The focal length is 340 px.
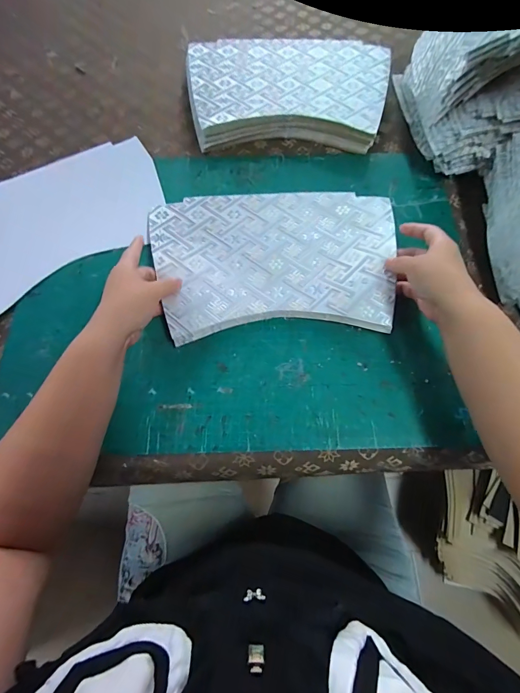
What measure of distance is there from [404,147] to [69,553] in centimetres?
126.1

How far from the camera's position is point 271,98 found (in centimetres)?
52.7

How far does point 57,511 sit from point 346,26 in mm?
939

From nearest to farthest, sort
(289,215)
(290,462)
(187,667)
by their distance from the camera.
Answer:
(187,667) → (290,462) → (289,215)

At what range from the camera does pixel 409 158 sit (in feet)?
1.75

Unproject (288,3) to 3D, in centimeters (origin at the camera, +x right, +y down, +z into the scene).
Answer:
(5.9, -71.3, 70.8)

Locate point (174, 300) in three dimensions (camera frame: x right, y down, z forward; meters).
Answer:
(-0.104, -0.055, 0.410)

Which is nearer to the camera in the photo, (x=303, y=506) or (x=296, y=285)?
(x=296, y=285)

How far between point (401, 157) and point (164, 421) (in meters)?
0.53

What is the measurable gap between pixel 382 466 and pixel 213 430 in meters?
0.20

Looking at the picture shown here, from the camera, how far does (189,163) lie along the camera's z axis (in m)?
0.53

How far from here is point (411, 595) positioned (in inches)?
17.37

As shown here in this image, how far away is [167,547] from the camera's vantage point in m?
0.46

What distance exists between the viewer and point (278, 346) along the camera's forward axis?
1.358ft

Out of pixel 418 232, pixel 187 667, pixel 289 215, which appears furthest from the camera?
pixel 289 215

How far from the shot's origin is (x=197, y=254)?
45.0cm

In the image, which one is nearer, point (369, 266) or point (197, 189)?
point (369, 266)

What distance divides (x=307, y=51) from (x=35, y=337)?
0.62m

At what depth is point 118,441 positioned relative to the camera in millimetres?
380

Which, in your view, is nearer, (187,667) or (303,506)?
(187,667)

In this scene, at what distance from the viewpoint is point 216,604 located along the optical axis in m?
0.23

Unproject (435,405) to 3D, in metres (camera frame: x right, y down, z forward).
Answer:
(0.197, 0.066, 0.384)

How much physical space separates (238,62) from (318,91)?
0.487 feet
